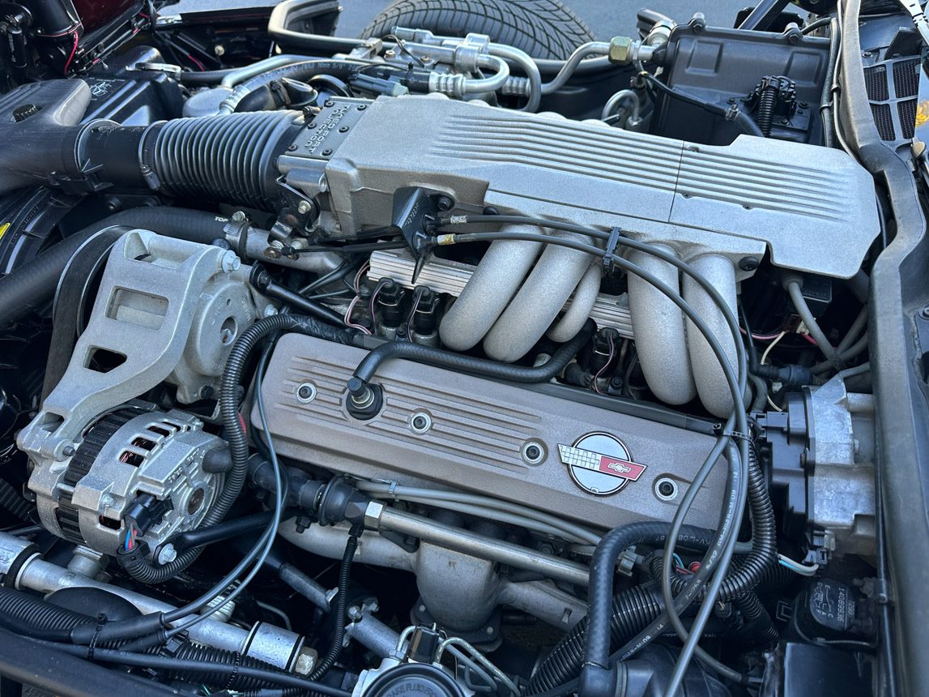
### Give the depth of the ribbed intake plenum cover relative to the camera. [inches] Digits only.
36.5

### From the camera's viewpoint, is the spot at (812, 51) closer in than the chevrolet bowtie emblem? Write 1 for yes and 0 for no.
0

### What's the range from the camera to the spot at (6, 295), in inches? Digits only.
40.0

